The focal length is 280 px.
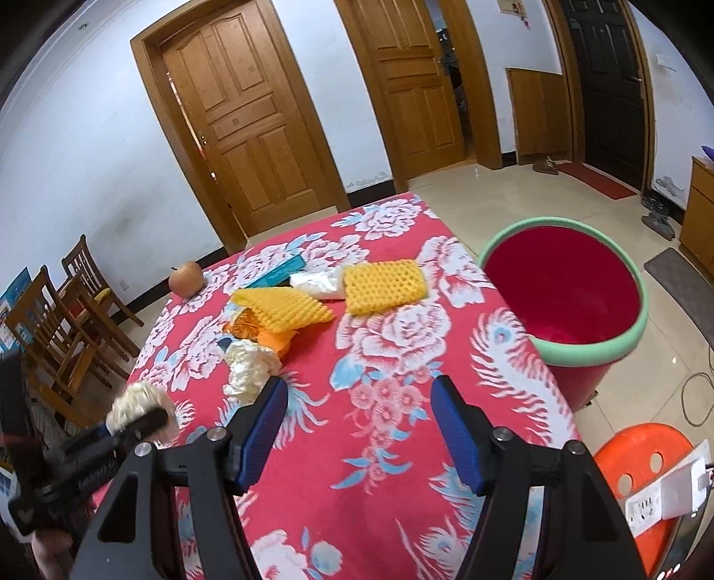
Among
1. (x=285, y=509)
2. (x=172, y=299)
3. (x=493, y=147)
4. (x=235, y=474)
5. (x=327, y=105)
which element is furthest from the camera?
(x=493, y=147)

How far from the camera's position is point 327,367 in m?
0.249

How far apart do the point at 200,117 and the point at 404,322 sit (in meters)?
2.186

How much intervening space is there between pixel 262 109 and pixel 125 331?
2.178 metres

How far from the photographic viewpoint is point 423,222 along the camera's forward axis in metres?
0.390

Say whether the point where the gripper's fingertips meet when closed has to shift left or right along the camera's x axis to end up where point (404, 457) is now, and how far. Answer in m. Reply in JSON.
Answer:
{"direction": "right", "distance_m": 0.032}

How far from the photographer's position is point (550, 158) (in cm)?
175.2

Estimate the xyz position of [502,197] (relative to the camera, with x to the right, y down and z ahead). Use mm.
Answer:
(931, -722, 1478)

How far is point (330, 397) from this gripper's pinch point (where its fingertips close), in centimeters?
10.5

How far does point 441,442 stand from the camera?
6.68 inches

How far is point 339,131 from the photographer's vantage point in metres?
1.514

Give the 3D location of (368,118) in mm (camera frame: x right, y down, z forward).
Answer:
(73, -1267, 1483)

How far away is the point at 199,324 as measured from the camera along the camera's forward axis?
0.376m

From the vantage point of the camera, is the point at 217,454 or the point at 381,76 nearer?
the point at 217,454

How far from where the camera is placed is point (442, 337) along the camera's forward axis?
0.235 m

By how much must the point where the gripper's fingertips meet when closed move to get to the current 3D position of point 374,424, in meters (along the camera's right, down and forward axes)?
(0.011, 0.051, 0.067)

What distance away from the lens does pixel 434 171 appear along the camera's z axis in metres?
2.072

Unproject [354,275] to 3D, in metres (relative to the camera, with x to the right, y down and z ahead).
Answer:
(-0.003, -0.037, 0.290)

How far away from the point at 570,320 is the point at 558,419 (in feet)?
1.147

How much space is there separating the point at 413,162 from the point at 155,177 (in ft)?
6.592

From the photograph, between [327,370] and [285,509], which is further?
[327,370]

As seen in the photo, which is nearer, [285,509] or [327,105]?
[285,509]

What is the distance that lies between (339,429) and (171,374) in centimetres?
26.8

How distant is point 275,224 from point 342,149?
0.837m

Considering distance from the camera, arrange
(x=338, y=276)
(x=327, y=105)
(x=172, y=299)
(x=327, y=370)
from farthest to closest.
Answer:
(x=327, y=105) → (x=172, y=299) → (x=338, y=276) → (x=327, y=370)

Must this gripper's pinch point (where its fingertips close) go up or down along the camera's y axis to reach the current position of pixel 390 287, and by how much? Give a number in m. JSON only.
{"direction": "up", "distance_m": 0.060}

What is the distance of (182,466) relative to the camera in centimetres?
6.1
